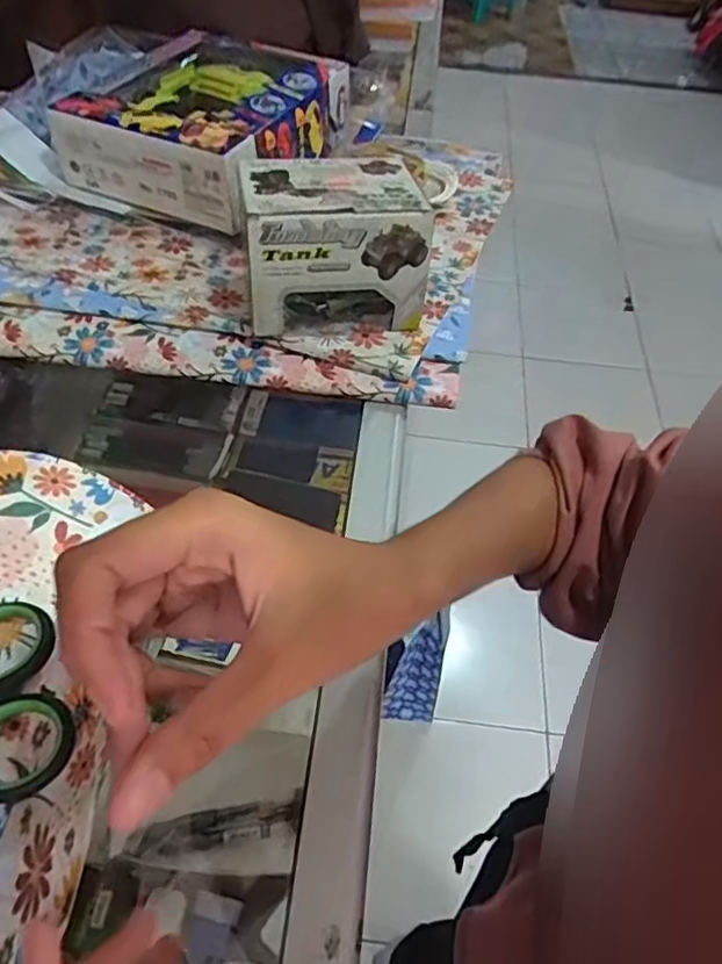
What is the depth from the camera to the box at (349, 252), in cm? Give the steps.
Edge pixels: (247, 246), (431, 246)
True size across the line of sight ~ 12.6 cm
Apparent size = 431 - 247 = 184 px
Focal length ~ 680 px
Depth = focal length * true size / apparent size = 680 * 12.6 / 184 = 46.6 cm
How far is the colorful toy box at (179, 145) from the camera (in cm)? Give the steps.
Edge pixels: (58, 99), (324, 154)
True size across the line of sight ~ 23.3 cm
Apparent size = sqrt((324 - 58)**2 + (154 - 99)**2) = 272 px
Depth = focal length * true size / apparent size = 680 * 23.3 / 272 = 58.2 cm
